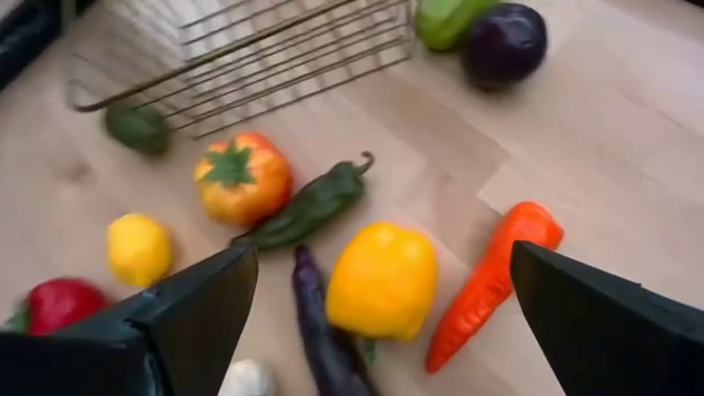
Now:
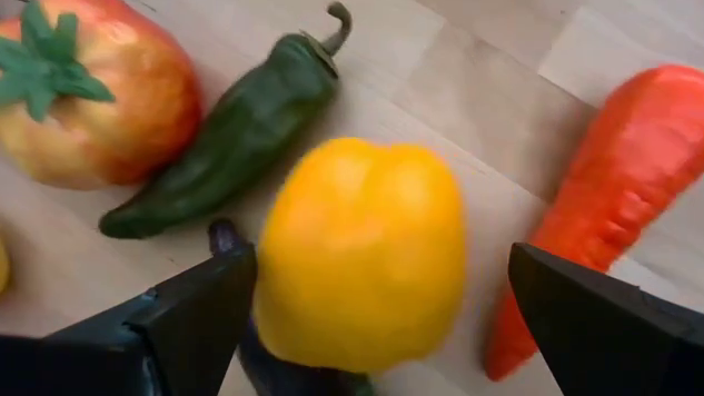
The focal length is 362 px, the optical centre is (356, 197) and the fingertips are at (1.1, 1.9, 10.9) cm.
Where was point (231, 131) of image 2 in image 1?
[304, 205]
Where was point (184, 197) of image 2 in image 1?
[276, 234]
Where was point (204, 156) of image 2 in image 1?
[288, 215]
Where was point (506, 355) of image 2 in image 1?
[437, 357]
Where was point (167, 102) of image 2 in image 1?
[277, 187]
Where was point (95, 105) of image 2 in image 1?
[247, 185]
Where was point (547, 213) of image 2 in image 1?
[472, 274]
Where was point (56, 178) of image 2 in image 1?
[219, 217]
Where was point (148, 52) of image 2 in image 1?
[275, 164]
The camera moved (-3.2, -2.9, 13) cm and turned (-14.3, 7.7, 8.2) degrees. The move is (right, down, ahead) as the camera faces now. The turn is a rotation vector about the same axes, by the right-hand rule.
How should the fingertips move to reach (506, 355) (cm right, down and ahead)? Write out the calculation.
Same point in image 1: (437, 357)
Lens distortion: small
Corrected for the turn = (437, 357) rotated by (14.3, -7.7, -8.2) degrees = (397, 247)
Shift in x = 397 - 506 = -109 px
Pixels from centre = 397 - 356 = 41 px
Depth = (focal length * move right - pixels from centre * move ahead) / shift = (362 * (-3.2) - 41 * 13) / (-109) = (-1158.4 - 533) / (-109) = -1691.4 / (-109) = 15.5 cm
Right of the camera = (x - centre x) * depth / focal length = (506 - 356) * 15.5 / 362 = 6.4 cm
Down from the camera = (y - centre y) * depth / focal length = (355 - 197) * 15.5 / 362 = 6.8 cm
From the fingertips = (right, down, depth) - fingertips = (6.4, 6.8, 15.5) - (1.1, 1.9, 10.9) = (5.3, 4.9, 4.6) cm
Between the fingers? no
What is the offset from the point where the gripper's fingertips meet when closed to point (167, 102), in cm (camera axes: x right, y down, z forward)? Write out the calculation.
Same point in image 1: (277, 187)
Lens distortion: small
Corrected for the turn = (277, 187) rotated by (14.3, -7.7, -8.2) degrees = (213, 108)
Shift in x = 213 - 167 = 46 px
Pixels from centre = 213 - 356 = -143 px
Depth = (focal length * move right - pixels from centre * move ahead) / shift = (362 * (-3.2) - (-143) * 13) / 46 = (-1158.4 - (-1859)) / 46 = 700.6 / 46 = 15.2 cm
Right of the camera = (x - centre x) * depth / focal length = (167 - 356) * 15.2 / 362 = -7.9 cm
Down from the camera = (y - centre y) * depth / focal length = (102 - 197) * 15.2 / 362 = -4.0 cm
From the fingertips = (right, down, depth) - fingertips = (-7.9, -4.0, 15.2) - (1.1, 1.9, 10.9) = (-9.0, -5.9, 4.3) cm
Between the fingers? no
